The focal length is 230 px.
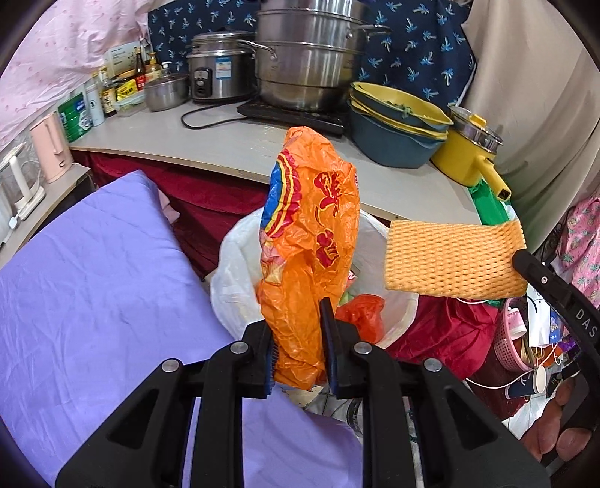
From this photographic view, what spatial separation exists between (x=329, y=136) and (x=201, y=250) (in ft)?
1.91

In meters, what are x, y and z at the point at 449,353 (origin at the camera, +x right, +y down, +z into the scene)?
(0.435, 0.320, 0.517)

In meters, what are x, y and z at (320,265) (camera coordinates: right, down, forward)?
(0.008, 0.010, 0.098)

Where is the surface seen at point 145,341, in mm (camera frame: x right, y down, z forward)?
(-189, 118, 216)

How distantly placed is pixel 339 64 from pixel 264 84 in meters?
0.19

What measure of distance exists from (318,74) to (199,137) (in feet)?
1.01

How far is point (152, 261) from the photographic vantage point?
0.29m

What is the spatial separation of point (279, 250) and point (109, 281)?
328mm

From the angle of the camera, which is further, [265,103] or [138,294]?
[265,103]

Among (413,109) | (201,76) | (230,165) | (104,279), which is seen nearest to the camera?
(104,279)

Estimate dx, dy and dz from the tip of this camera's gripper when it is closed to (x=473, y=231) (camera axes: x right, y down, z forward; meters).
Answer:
(0.148, -0.045, 0.027)

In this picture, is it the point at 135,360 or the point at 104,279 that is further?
the point at 104,279

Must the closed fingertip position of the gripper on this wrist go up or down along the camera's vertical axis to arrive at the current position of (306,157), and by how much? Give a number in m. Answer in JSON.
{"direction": "up", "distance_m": 0.076}

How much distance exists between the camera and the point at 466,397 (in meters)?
0.04

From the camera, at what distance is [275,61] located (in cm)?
39.1

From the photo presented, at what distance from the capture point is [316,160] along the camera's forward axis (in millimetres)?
108

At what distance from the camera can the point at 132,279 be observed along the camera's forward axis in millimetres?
263

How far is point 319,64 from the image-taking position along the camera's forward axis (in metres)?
0.39

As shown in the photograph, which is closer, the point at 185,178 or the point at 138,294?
the point at 138,294

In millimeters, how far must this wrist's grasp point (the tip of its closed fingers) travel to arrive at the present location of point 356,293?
321

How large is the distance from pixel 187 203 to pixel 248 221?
1.208 feet

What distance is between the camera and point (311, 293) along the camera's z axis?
3.52 inches

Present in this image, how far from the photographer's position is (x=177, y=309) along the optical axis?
0.25 m

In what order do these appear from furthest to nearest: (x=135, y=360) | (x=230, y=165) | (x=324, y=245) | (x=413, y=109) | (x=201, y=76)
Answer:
(x=201, y=76), (x=413, y=109), (x=230, y=165), (x=135, y=360), (x=324, y=245)

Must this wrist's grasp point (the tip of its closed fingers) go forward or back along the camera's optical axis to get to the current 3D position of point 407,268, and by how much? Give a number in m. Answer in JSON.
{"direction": "forward", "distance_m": 0.035}

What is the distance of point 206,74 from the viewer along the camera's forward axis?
52.3 cm

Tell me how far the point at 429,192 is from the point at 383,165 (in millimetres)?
112
